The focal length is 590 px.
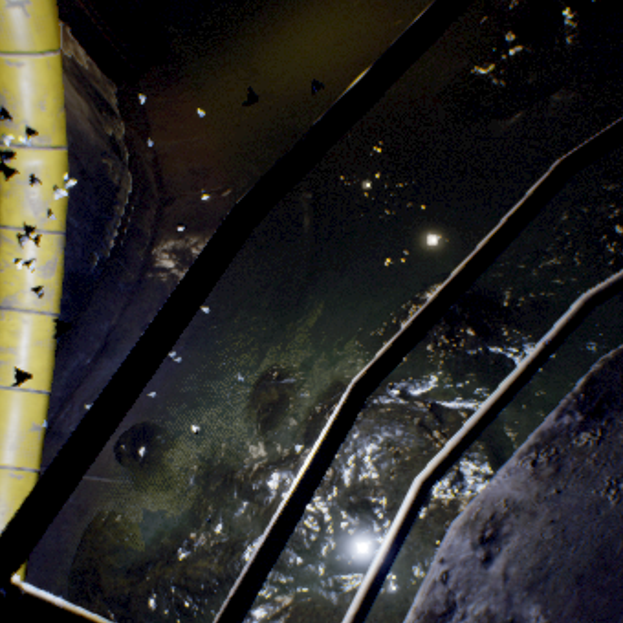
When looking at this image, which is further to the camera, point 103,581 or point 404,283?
point 404,283

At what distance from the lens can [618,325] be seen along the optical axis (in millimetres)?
3004

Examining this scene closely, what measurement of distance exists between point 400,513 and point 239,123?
5.37 m

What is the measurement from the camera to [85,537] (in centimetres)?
331

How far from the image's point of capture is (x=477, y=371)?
303 cm

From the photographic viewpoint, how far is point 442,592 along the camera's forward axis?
5.29 feet

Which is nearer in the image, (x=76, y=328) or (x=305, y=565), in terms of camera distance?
(x=305, y=565)

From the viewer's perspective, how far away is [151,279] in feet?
14.7

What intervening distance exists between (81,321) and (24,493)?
1.36m

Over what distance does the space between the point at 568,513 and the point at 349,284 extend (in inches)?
104

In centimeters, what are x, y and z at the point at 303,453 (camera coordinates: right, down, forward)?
(-5, 75, 305)

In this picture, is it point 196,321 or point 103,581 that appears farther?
point 196,321

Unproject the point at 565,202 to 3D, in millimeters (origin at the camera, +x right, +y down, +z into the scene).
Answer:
(1443, -603, 3799)

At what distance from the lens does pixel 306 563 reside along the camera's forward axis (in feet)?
8.79

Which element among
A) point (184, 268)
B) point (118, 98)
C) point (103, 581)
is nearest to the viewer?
point (103, 581)

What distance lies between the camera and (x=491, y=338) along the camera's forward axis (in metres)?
3.08

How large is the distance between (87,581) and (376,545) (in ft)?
5.54

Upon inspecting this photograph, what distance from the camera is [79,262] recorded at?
418 cm

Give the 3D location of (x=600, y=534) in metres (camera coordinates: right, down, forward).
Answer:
(0.73, 0.58, 1.57)

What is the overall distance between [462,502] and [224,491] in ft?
4.15

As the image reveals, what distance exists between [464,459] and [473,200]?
204 cm

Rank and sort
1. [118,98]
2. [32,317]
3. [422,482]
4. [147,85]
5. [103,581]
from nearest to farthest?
[422,482], [103,581], [32,317], [118,98], [147,85]

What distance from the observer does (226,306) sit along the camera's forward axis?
14.0 feet
